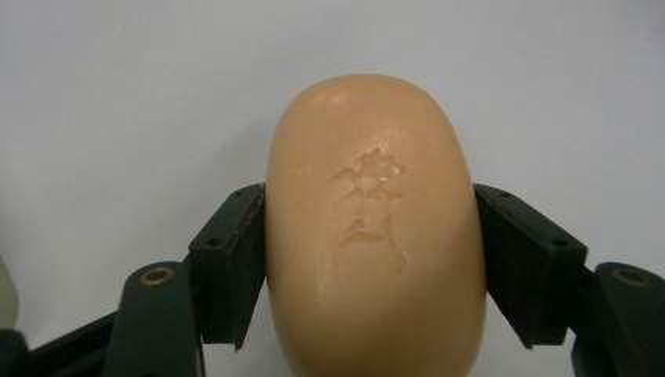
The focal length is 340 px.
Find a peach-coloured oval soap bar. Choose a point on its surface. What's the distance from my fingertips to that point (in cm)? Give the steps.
Where the fingertips would meet: pixel (361, 211), depth ≈ 11.4 cm
Peach-coloured oval soap bar: pixel (375, 241), depth ≈ 7.5 cm
Ahead = object depth - fingertip depth = 7.5 - 11.4 = -3.9 cm
Right of the fingertips ≈ 0.0 cm
Down from the fingertips ≈ 0.4 cm
Total distance = √(ahead² + right² + down²) = √((-3.9)² + 0.0² + 0.4²) = 3.9 cm
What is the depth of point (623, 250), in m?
0.141
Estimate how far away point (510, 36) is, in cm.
18.3
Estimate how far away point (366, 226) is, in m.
0.076
